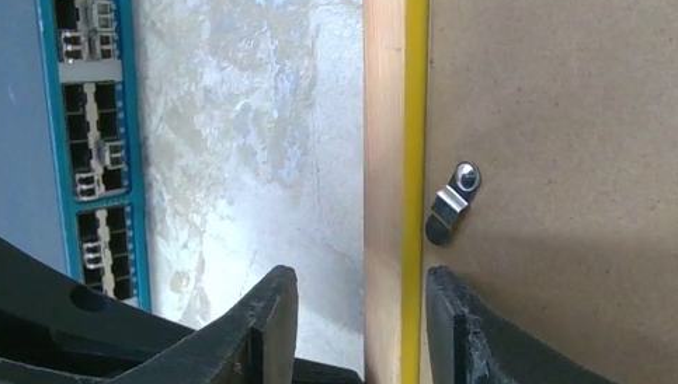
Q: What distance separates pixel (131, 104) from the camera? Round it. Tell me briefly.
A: I'd say 32 centimetres.
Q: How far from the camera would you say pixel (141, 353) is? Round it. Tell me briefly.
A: Close to 15 centimetres.
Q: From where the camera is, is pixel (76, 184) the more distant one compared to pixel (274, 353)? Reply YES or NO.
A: YES
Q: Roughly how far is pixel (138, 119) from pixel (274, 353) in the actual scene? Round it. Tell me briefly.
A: Straight line: 24 centimetres.
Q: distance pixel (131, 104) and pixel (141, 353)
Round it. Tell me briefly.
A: About 20 centimetres.
